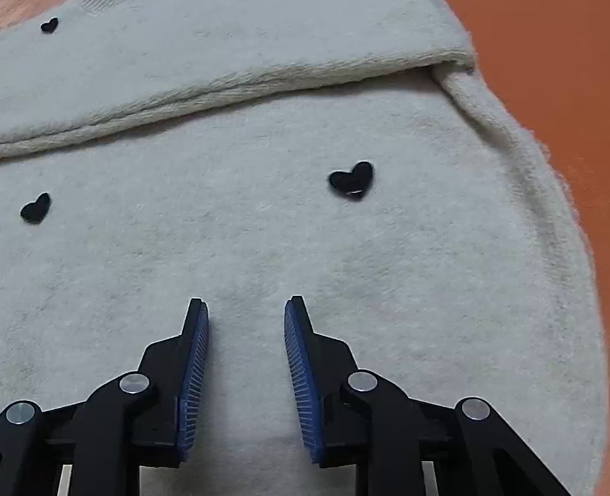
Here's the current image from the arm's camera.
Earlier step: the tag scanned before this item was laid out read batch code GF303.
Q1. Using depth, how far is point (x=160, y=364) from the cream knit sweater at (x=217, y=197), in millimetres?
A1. 87 millimetres

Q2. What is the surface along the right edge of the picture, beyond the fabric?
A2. It is a plain orange-brown surface that the fabric is lying on.

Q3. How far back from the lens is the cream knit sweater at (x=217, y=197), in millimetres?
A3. 157 millimetres

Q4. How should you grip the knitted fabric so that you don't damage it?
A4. Pinch a folded edge gently and lift slowly so the knit doesn't snag or stretch.

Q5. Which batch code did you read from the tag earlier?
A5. GF303

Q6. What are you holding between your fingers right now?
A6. Nothing, the gripper's fingers are open and empty.

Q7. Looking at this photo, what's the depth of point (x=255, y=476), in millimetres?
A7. 104 millimetres

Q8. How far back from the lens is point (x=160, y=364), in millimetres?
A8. 87 millimetres

